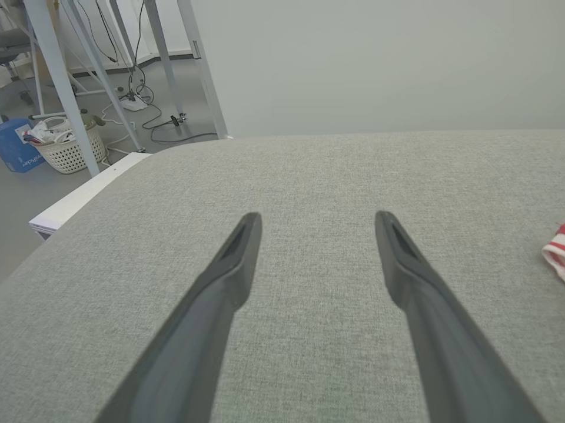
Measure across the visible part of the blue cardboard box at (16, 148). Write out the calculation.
True span ≈ 22.8 cm
Edges: (4, 121), (28, 171)
Apparent span = √((28 - 4)² + (171 - 121)²) = 55 px
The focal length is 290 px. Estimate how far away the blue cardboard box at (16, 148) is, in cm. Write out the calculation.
Depth = focal length × true span / apparent span = 290 × 22.8 / 55 = 120.2 cm
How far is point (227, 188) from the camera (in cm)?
30.9
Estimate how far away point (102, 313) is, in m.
0.207
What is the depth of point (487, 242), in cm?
21.0
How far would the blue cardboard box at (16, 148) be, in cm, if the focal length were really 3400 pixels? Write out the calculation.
Depth = focal length × true span / apparent span = 3400 × 22.8 / 55 = 1409.5 cm
